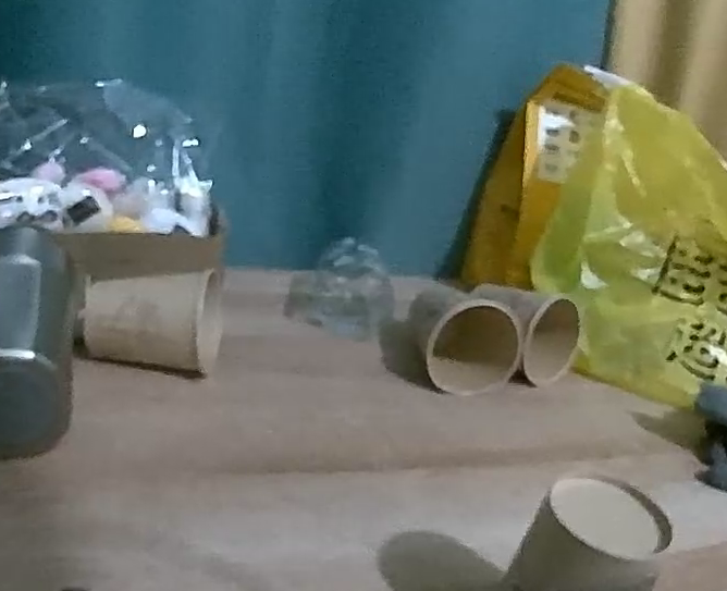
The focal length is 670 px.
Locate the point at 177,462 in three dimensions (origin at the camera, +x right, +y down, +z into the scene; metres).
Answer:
(-0.102, 0.089, 0.348)

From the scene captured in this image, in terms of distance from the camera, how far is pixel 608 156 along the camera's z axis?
22.41 inches

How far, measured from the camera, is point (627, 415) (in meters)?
0.506

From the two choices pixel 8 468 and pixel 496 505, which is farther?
pixel 496 505

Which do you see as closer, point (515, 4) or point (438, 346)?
point (438, 346)

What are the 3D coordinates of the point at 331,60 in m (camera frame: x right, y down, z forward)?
(-0.029, -0.242, 0.656)

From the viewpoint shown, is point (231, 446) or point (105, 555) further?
point (231, 446)

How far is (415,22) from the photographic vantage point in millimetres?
658

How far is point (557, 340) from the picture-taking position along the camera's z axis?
54.8 cm

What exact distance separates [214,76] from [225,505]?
0.450 meters

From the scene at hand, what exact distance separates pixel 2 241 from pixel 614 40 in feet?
2.323

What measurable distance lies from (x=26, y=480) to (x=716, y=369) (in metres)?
0.537

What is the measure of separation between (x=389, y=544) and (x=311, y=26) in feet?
1.690

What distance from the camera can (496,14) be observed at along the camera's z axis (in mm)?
678

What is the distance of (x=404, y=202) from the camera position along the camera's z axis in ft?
2.371

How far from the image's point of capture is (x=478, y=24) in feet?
2.215

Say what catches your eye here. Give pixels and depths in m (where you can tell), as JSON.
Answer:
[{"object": "steel tumbler", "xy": [10, 357], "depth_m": 0.299}, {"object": "bench", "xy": [143, 490], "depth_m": 0.320}, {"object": "yellow bag", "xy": [697, 295], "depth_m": 0.555}, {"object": "paper cup", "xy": [584, 587]}]

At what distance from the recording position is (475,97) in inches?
27.72
